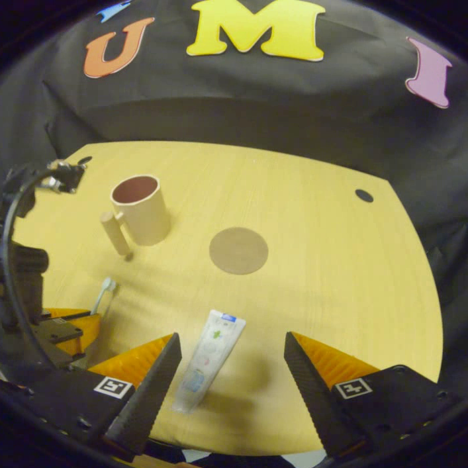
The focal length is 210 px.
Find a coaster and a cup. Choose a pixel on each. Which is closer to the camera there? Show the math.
Coaster: at (238, 250), depth ~ 32.7 cm
Cup: at (140, 208), depth ~ 25.7 cm
Compare the depths: 25.7 < 32.7
Closer to the camera: cup
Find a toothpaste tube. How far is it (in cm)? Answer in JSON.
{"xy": [207, 361], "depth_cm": 20.5}
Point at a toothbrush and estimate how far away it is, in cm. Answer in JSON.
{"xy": [106, 286], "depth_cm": 24.9}
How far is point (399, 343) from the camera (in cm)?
22.1
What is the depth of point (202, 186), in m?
0.44
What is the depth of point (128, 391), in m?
0.06
